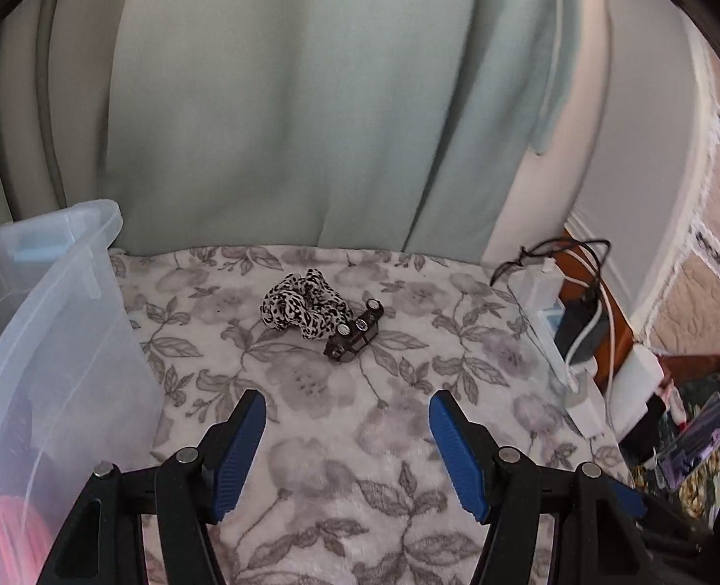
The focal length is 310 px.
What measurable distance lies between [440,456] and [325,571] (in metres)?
0.122

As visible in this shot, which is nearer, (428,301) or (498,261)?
(428,301)

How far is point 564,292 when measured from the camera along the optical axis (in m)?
0.350

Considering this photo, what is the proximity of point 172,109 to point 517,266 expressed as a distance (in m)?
0.486

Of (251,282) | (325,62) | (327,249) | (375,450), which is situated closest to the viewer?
(375,450)

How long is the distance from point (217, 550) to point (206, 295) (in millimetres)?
257

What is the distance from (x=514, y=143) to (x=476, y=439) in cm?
34.3

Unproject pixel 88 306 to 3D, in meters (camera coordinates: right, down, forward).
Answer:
(-0.130, 0.004, 0.103)

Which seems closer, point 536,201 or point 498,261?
point 536,201

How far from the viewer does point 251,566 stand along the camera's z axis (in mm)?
124

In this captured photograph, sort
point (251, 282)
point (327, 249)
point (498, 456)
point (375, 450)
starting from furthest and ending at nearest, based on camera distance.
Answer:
point (327, 249) > point (251, 282) > point (375, 450) > point (498, 456)

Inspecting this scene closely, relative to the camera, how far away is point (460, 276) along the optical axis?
1.321 ft

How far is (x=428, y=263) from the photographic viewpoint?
407mm

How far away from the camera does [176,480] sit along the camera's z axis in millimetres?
56

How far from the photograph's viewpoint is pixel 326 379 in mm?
251

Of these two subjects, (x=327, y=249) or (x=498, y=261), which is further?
(x=498, y=261)

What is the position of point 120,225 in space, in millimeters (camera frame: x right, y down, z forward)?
(-121, -37, 117)

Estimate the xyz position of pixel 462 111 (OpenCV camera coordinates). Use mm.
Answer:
(108, -191, 266)

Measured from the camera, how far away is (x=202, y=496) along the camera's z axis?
2.25 inches

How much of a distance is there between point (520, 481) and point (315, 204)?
13.23 inches

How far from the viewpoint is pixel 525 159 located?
1.116ft

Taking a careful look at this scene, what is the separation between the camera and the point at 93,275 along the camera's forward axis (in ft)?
0.339

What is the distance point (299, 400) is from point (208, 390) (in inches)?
3.09
